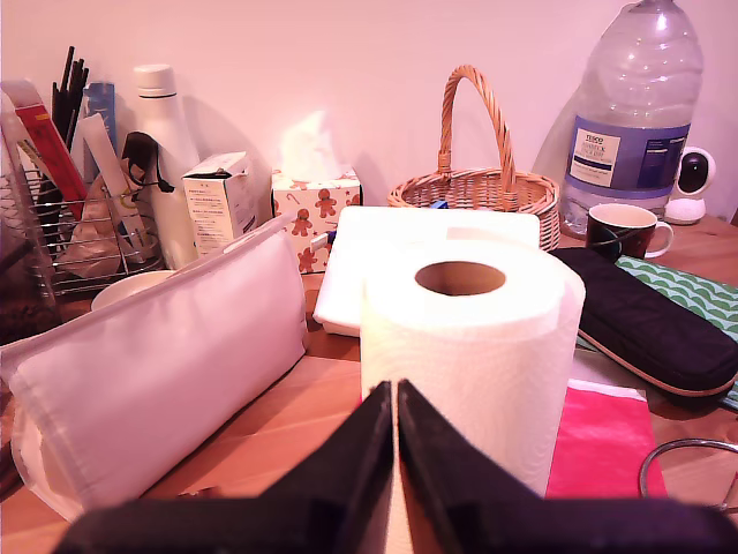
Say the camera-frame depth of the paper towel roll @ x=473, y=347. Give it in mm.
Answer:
212 mm.
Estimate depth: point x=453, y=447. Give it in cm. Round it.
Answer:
10 cm.
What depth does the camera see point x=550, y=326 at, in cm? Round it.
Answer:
22 cm.
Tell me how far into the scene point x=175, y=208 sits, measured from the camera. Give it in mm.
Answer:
654 mm.
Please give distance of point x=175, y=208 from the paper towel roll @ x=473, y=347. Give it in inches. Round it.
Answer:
21 in.
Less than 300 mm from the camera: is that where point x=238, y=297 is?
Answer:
No.
